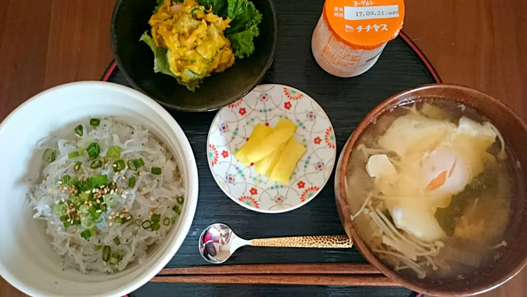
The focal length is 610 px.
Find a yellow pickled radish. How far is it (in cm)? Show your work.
Position in the image: (275, 154)
Edge pixels: (262, 174), (289, 120)
Size in the image = sqrt((289 - 262)^2 + (174 - 120)^2) = 60 px
True size: about 4.6 cm
Distance = focal length * true size / size in the image = 610 * 4.6 / 60 = 46.8 cm
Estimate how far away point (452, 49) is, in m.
0.508
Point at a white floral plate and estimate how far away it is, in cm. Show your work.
Position in the image: (269, 115)
Edge pixels: (213, 176), (329, 121)
Size in the image = sqrt((329 - 213)^2 + (176 - 121)^2) = 128 px
True size: about 9.8 cm
Distance = focal length * true size / size in the image = 610 * 9.8 / 128 = 46.7 cm
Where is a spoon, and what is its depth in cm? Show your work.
Position in the image: (230, 242)
Edge pixels: (199, 243), (351, 241)
Size in the image = sqrt((351 - 199)^2 + (243 - 241)^2) = 152 px
True size: about 10.9 cm
Distance = focal length * true size / size in the image = 610 * 10.9 / 152 = 43.7 cm
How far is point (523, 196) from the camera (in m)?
0.408
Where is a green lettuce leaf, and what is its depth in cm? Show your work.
Position in the image: (158, 55)
Edge pixels: (144, 32), (176, 77)
Size in the image = sqrt((176 - 144)^2 + (77 - 32)^2) = 55 px
True size: about 4.0 cm
Distance = focal length * true size / size in the image = 610 * 4.0 / 55 = 44.4 cm
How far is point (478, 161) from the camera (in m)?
0.420
